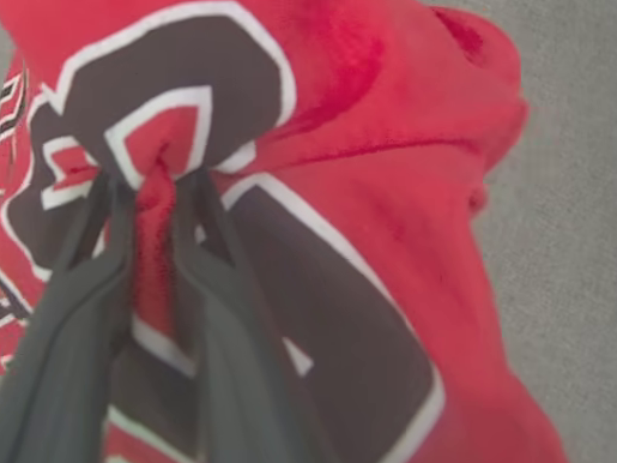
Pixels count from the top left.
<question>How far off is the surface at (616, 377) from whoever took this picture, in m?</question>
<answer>approx. 0.316 metres</answer>
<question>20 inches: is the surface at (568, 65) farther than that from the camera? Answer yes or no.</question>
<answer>no</answer>
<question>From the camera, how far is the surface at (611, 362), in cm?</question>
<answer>approx. 31.7 centimetres</answer>
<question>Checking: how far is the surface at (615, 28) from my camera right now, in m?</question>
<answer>approx. 0.347 metres</answer>
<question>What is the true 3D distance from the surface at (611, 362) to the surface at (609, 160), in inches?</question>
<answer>approx. 3.9 inches</answer>
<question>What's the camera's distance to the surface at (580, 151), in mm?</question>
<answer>approx. 329 millimetres</answer>
